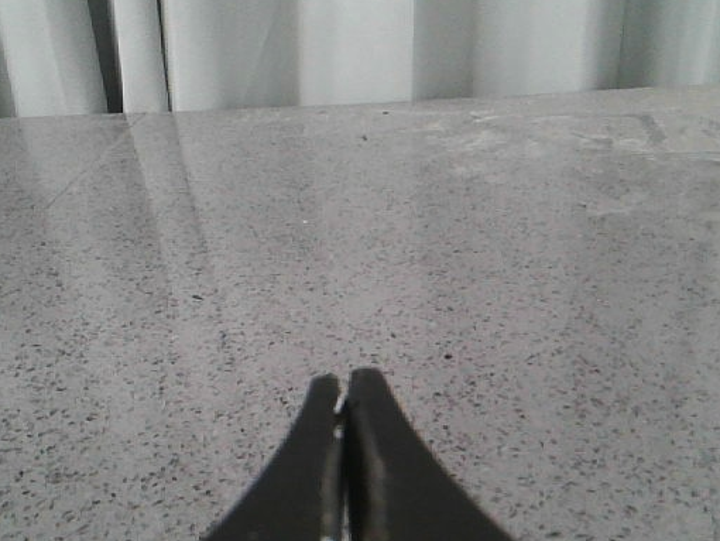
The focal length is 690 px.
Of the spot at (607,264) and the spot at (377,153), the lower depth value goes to the spot at (607,264).
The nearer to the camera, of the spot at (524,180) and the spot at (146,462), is the spot at (146,462).
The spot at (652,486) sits 219 mm from the camera.
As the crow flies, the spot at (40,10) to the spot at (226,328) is 449 mm.
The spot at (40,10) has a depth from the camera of 602 mm.
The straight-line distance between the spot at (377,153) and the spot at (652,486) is 340 mm.
